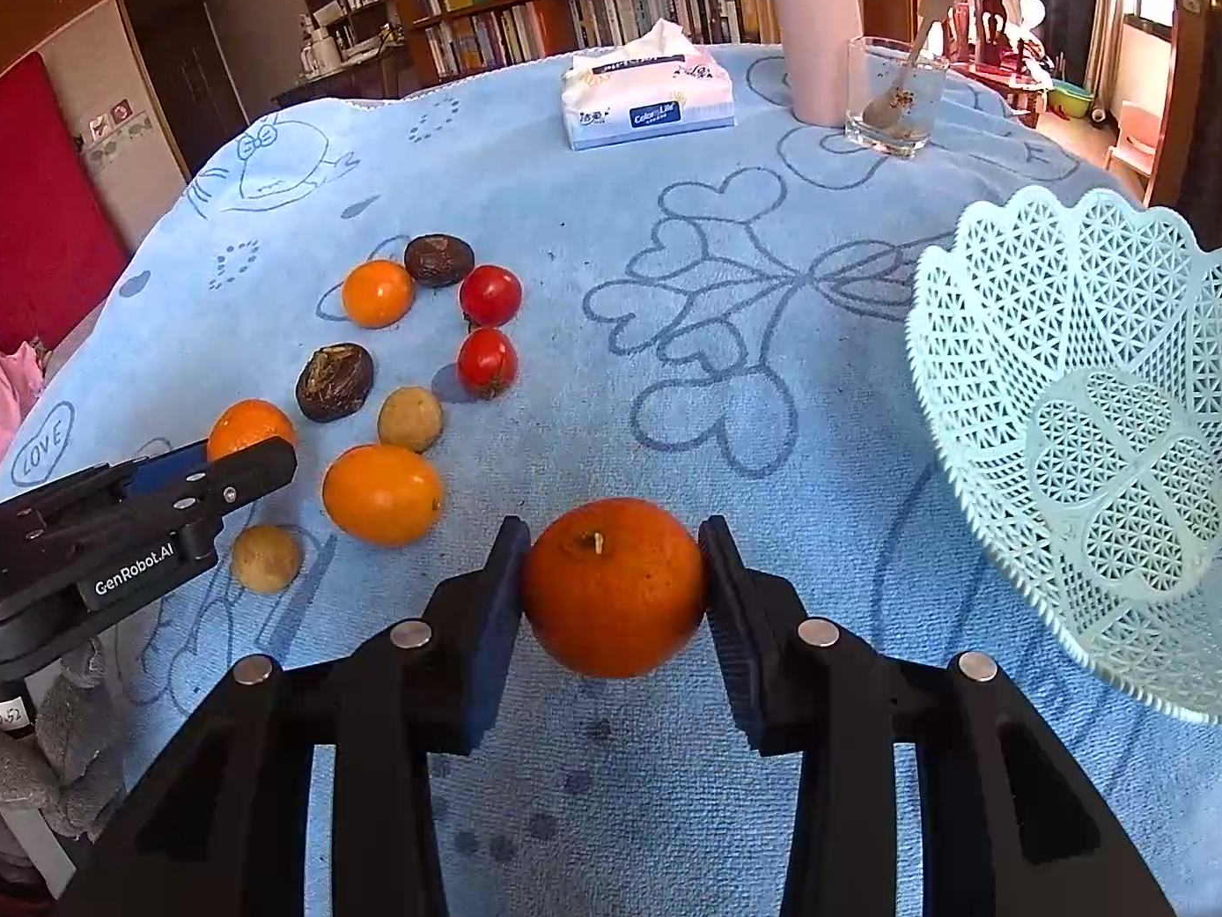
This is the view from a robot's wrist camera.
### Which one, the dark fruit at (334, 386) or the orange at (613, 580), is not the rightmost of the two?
the dark fruit

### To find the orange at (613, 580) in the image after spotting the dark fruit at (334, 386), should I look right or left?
right

